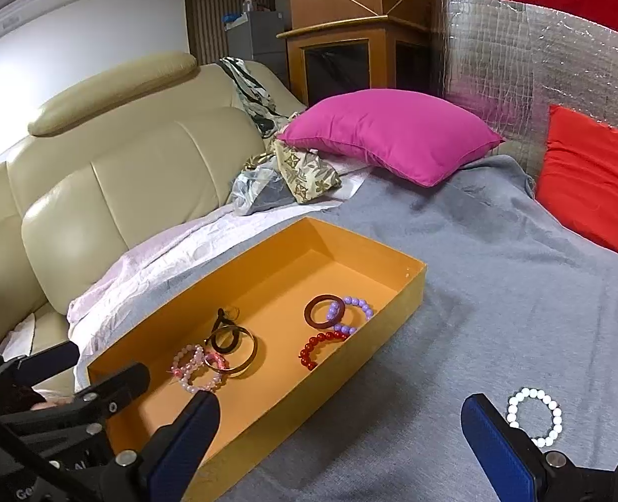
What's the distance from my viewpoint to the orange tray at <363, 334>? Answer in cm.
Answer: The range from the camera to the orange tray at <363, 334> is 26.8 cm.
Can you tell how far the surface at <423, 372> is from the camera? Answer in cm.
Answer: The camera is separated from the surface at <423, 372> by 27.8 cm.
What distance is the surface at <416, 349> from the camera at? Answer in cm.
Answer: The camera sees the surface at <416, 349> at a depth of 30.4 cm.
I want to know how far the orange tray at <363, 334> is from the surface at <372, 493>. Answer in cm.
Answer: The distance of the orange tray at <363, 334> from the surface at <372, 493> is about 14.3 cm.
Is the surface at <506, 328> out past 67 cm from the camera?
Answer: No
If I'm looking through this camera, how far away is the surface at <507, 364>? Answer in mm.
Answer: The camera sees the surface at <507, 364> at a depth of 262 mm.
